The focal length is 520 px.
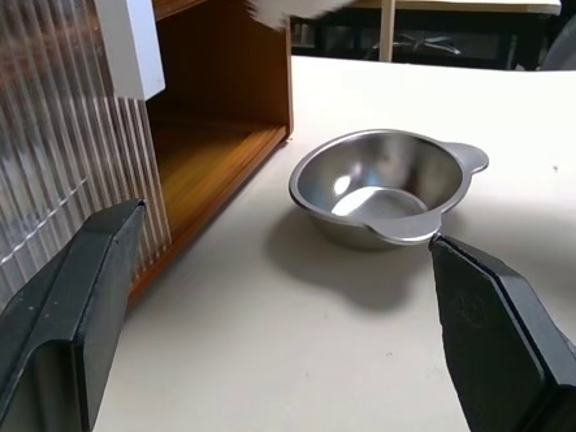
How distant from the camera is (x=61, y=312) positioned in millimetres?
69

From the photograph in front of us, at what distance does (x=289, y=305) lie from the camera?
0.316m

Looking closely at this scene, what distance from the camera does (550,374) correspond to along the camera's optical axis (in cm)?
7.2

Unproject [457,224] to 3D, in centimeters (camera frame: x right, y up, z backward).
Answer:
(12.1, -0.6, -37.4)

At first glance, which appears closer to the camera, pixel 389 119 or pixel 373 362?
pixel 373 362

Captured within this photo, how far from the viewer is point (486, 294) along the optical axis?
0.289ft

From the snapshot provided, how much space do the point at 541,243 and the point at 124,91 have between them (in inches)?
11.27

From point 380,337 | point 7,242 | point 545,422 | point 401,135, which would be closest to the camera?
point 545,422

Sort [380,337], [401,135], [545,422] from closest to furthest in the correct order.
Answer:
1. [545,422]
2. [380,337]
3. [401,135]

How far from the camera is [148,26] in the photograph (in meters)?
0.231

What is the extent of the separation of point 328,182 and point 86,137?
0.667 ft

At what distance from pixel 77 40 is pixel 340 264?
209 mm

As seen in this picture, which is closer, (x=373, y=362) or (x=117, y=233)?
(x=117, y=233)

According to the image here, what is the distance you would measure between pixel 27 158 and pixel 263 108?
0.931 feet

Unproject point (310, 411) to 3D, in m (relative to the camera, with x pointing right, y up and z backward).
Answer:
(0.011, -0.096, -0.257)

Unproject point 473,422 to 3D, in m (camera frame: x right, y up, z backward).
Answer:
(0.032, -0.035, -0.091)

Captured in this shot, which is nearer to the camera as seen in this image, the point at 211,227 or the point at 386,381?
the point at 386,381

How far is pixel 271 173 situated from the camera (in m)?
0.441

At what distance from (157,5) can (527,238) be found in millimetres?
283

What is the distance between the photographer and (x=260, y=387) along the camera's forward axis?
0.269 metres

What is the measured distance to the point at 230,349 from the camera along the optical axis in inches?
11.35

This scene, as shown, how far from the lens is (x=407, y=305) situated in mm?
314

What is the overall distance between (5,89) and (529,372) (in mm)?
208
